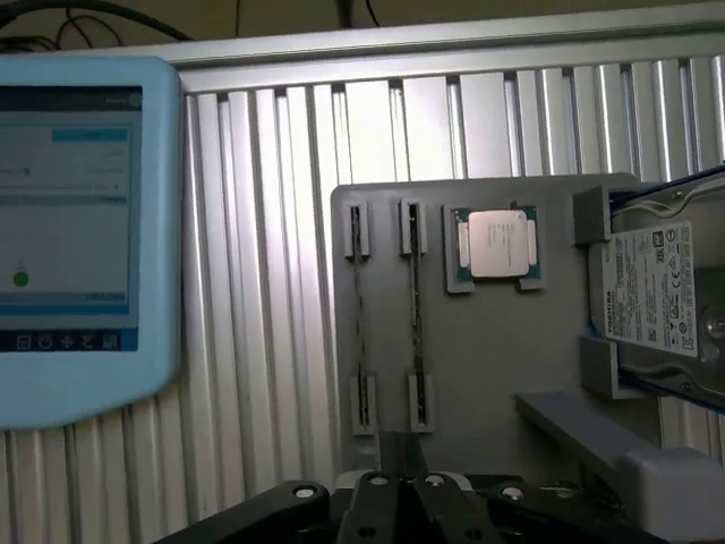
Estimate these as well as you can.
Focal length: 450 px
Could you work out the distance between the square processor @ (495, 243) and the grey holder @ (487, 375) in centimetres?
Roughly 8.8cm.
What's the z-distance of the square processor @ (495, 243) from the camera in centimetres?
Roughly 28.3cm.
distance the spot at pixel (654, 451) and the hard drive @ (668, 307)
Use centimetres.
Roughly 7.9cm.
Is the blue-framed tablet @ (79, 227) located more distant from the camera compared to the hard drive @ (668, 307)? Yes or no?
Yes.
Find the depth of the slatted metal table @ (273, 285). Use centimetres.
Roughly 30.6cm.
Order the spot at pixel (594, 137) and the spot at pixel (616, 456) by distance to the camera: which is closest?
The spot at pixel (616, 456).
